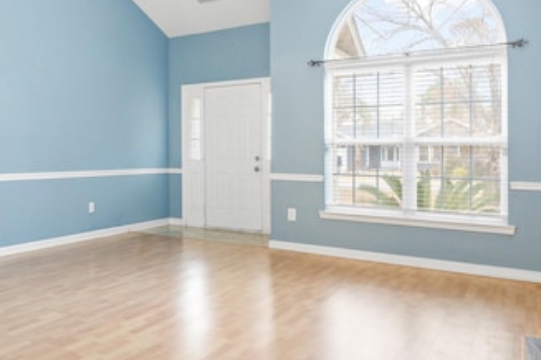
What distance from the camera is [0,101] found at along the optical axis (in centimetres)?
464

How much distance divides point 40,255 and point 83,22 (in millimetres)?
2792

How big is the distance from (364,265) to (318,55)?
215 cm

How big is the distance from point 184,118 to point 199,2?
165 cm

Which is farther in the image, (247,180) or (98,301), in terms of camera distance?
(247,180)

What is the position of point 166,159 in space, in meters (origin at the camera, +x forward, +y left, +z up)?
(7.25, 1.57, 0.31)

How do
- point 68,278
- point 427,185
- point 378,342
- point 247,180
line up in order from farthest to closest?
1. point 247,180
2. point 427,185
3. point 68,278
4. point 378,342

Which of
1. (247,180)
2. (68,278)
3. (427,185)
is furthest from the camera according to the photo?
(247,180)

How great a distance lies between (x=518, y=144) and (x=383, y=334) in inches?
91.6

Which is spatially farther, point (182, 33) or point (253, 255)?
point (182, 33)

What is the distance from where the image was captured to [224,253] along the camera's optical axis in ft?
17.5

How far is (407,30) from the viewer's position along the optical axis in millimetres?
4935

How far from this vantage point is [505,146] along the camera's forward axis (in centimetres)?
462

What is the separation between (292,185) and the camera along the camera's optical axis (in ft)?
18.0

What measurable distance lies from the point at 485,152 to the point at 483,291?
125cm

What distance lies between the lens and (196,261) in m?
4.89

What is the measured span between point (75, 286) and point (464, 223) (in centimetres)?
338

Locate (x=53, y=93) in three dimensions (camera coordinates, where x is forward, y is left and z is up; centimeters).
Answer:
(525, 244, 98)

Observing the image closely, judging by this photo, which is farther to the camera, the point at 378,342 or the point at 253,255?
the point at 253,255

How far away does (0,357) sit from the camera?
96.9 inches

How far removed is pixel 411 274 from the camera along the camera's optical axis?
4.63 m

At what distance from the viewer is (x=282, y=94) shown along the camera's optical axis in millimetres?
5442

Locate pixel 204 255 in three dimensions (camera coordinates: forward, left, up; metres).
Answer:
(5.22, 0.72, -0.78)
